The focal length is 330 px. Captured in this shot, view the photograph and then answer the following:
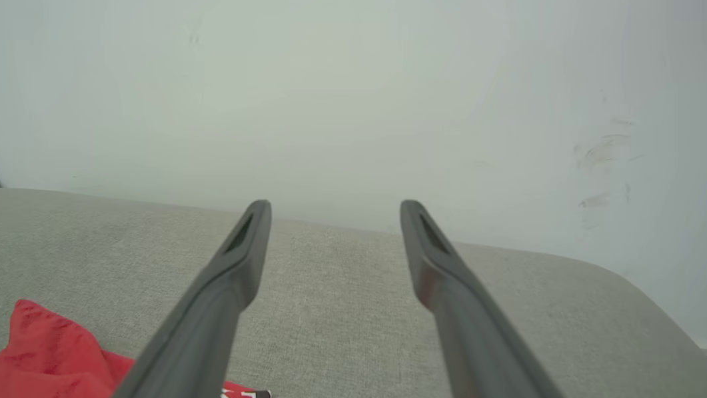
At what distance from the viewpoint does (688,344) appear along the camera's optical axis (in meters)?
0.342

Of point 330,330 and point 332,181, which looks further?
point 332,181

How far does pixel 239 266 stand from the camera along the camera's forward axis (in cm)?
8.0

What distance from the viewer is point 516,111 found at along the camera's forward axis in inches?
22.11

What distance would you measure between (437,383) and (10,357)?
317mm

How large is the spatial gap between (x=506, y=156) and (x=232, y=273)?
1.977 ft

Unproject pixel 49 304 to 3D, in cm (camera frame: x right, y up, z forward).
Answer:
(-29.0, -10.1, 28.6)

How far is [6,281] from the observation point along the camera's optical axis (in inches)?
11.97

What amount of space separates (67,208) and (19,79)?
0.460 m

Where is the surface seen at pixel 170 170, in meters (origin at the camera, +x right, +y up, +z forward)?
(-0.405, 0.064, 0.695)

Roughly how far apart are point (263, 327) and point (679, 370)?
384 mm

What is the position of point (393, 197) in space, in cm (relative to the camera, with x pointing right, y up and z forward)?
(7.7, 0.3, 64.8)

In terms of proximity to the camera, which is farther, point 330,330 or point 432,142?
point 432,142

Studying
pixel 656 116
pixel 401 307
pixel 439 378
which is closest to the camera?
pixel 439 378

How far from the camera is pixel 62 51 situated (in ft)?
2.013

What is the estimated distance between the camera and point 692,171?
0.562 meters

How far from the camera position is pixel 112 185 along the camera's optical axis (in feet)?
2.427

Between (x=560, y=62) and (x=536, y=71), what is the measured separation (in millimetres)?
36

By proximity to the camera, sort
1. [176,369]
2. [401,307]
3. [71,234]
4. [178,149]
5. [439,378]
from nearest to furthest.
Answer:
[176,369]
[439,378]
[401,307]
[71,234]
[178,149]

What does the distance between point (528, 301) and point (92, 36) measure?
2.819ft

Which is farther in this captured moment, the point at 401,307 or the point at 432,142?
the point at 432,142

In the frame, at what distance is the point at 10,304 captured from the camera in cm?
27.8

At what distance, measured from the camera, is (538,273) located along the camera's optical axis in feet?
1.400
